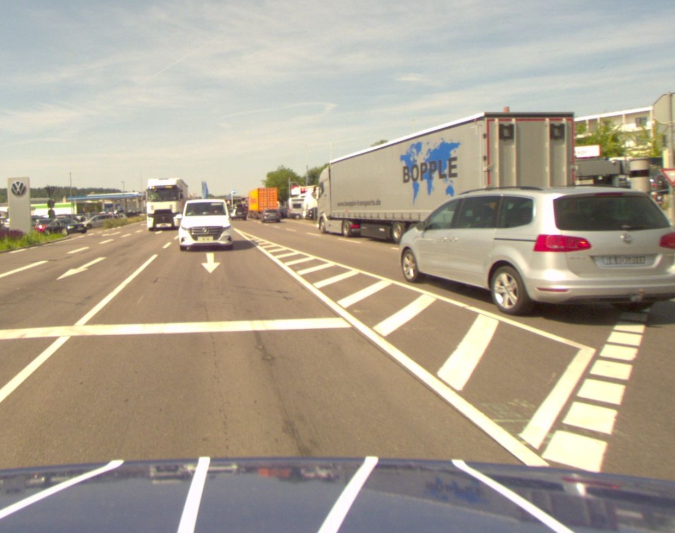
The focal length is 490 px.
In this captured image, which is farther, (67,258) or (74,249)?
(74,249)

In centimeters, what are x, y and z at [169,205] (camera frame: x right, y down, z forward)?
(-1225, -432, 3424)

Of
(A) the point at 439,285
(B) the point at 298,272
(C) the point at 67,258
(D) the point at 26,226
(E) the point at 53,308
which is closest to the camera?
(E) the point at 53,308

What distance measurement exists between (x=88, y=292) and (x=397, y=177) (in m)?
13.2

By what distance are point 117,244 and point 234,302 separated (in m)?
16.1

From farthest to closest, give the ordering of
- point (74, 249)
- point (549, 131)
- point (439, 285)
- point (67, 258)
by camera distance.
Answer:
point (74, 249) > point (67, 258) > point (549, 131) > point (439, 285)

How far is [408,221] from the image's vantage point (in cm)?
1916

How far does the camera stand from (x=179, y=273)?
12084 millimetres

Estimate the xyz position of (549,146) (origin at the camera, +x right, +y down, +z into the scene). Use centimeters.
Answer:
(505, -310, 1402)

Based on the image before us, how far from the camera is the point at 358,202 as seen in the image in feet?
77.8

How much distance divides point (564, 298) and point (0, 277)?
12.5 metres

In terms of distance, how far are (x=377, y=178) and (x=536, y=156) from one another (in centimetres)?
830

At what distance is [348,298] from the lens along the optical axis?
9.14 metres

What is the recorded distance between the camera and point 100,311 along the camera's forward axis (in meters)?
7.60

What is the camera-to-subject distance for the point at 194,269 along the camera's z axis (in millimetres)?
12847

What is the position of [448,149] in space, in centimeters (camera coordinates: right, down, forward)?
(317, -362, 1630)

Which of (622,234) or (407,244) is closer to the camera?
(622,234)

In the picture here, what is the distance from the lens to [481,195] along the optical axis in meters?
14.9

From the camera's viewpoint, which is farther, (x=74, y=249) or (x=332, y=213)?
(x=332, y=213)

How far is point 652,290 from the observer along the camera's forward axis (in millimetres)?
6066

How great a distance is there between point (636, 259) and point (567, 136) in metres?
9.13

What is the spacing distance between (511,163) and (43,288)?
38.6 ft

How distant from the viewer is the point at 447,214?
16727 mm
